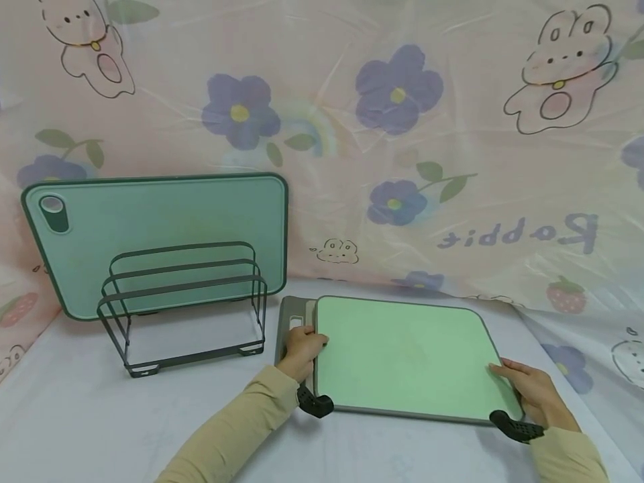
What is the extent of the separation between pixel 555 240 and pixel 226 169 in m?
0.60

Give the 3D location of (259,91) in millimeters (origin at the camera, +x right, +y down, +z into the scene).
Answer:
(-88, -233, 431)

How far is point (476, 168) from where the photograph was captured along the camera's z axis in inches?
20.87

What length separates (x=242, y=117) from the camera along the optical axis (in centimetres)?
45.3

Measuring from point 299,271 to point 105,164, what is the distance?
0.46 m

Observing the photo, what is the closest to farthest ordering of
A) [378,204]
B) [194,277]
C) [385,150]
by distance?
[385,150] < [378,204] < [194,277]

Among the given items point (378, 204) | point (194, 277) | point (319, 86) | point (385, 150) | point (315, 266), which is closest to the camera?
point (319, 86)

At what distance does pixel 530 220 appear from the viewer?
2.008 feet

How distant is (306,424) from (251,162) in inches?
18.82

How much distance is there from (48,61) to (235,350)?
1.871 ft

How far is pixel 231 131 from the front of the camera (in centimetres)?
46.9

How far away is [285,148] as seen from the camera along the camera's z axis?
0.49m

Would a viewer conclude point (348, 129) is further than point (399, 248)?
No

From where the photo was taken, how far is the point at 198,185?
493 mm

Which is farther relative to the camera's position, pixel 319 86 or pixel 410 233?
pixel 410 233

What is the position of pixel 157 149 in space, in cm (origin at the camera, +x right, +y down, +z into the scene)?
(-26.7, -16.5, 48.1)

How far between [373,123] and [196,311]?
1.686 feet

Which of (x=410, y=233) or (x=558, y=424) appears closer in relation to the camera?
(x=558, y=424)

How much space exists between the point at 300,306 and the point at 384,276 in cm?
20.6

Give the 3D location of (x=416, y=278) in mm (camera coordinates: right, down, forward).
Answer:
(208, 91, 727)

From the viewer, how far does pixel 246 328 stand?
0.61 m

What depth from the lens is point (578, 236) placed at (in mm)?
600

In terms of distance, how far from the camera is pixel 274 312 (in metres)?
0.67
